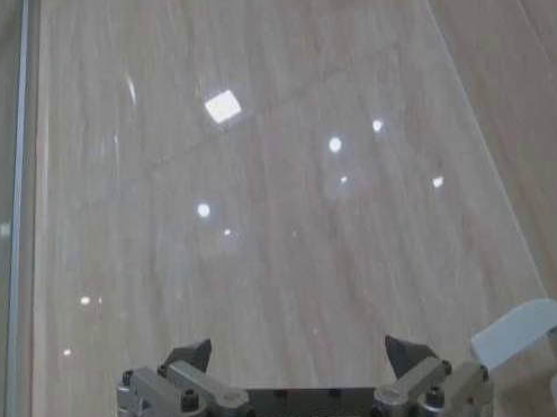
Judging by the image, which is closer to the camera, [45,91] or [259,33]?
[259,33]

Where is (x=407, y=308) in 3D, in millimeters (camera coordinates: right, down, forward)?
(210, 122, 580)

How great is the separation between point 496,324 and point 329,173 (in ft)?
1.19

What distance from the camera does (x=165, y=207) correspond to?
2.800 feet

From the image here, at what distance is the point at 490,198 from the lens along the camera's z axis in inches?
23.05

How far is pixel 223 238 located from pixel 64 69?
26.93 inches

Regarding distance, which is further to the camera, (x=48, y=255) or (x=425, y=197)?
(x=48, y=255)

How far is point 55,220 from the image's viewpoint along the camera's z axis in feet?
3.11

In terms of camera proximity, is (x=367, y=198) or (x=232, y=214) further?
(x=232, y=214)

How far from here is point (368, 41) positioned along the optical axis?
802mm

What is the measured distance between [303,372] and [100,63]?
2.819 feet

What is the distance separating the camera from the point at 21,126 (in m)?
1.03

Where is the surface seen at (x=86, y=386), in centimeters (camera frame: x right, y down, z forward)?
(-40.2, 28.0, 75.6)

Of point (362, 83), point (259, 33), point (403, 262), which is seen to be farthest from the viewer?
point (259, 33)

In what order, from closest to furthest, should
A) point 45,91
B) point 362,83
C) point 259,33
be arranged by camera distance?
point 362,83 < point 259,33 < point 45,91

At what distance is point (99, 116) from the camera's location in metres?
1.00

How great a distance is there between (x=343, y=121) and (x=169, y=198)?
41.6 centimetres

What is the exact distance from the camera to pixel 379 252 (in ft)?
2.08

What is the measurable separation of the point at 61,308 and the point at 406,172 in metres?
0.80

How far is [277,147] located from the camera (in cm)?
80.3

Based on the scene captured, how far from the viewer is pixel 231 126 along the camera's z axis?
2.836ft

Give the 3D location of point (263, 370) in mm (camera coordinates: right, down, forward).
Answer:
(-25, 216, 638)

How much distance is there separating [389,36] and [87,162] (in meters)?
0.78
